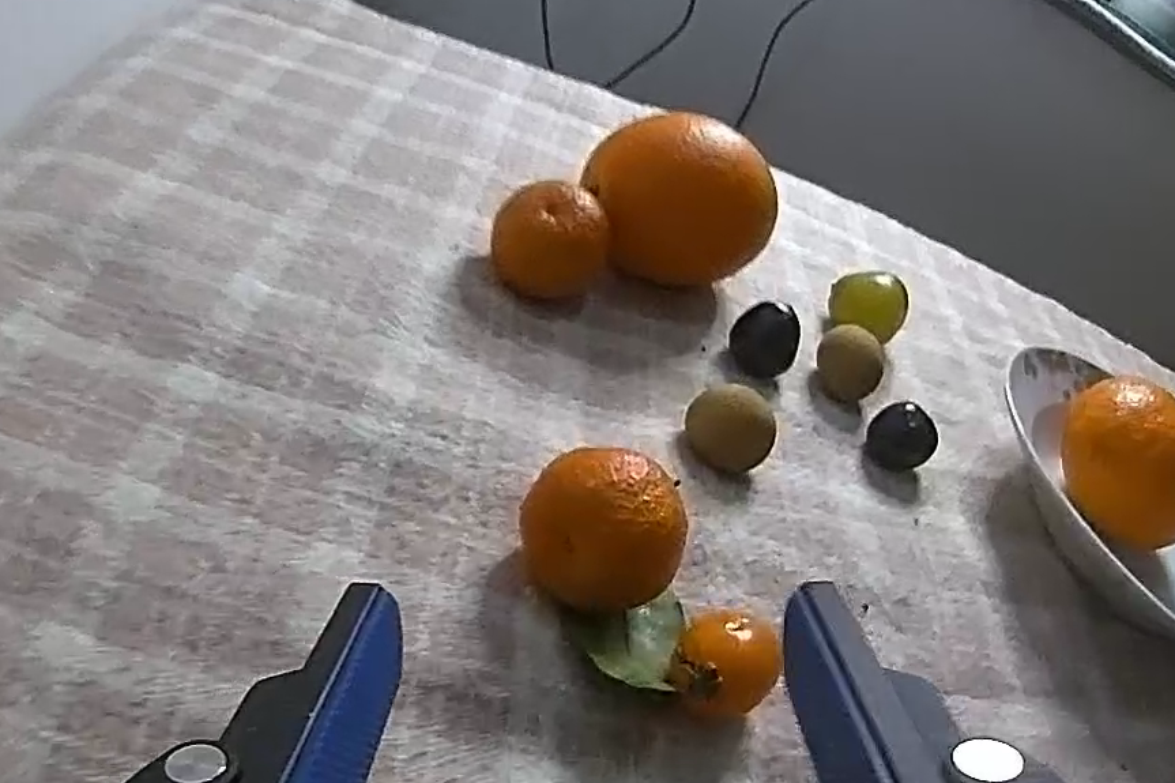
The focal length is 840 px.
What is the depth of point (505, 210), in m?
0.27
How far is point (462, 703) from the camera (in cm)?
16.0
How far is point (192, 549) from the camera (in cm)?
16.0
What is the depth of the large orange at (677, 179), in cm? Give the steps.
Physical span: about 6.3 cm
Edge pixels: (653, 116), (716, 281)
Span in pixels = sqrt((716 - 653)^2 + (281 - 116)^2) = 177 px
Depth = focal length * physical span / span in pixels = 840 * 6.3 / 177 = 29.9 cm
